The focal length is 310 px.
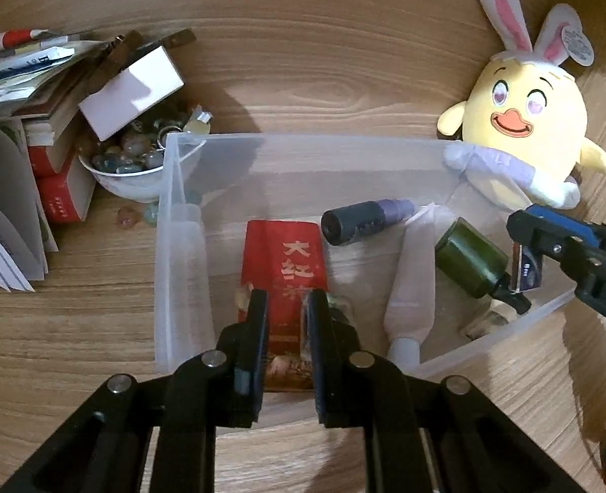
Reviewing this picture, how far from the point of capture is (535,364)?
7.42 inches

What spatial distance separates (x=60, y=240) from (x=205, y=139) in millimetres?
148

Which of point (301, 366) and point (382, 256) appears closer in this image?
point (301, 366)

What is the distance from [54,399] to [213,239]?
0.16 meters

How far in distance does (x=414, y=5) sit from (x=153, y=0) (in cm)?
24.5

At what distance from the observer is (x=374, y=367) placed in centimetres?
7.5

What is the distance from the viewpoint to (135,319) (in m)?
0.17

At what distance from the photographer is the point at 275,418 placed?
0.09m

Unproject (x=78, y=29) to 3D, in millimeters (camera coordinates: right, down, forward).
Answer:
(-186, -175, 160)

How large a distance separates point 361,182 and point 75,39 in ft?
0.83

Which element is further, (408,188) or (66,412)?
(408,188)

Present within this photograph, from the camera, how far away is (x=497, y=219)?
0.23 m

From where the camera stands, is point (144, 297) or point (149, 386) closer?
point (149, 386)

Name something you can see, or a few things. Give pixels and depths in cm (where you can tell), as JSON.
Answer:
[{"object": "clear plastic bin", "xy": [169, 248]}, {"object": "red tea packet", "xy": [285, 258], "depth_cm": 20.8}, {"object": "dark green bottle", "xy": [469, 263], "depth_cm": 20.4}, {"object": "white box", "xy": [132, 93], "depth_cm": 16.6}, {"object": "small shiny blue box", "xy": [528, 271], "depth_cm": 16.1}, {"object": "white tube", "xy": [414, 293], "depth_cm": 19.9}]

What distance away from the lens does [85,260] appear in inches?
7.43

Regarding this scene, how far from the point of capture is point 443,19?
24.4 centimetres

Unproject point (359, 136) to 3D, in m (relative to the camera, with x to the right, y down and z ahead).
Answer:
(0.040, -0.075, 0.205)

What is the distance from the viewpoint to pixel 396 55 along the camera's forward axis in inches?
10.67
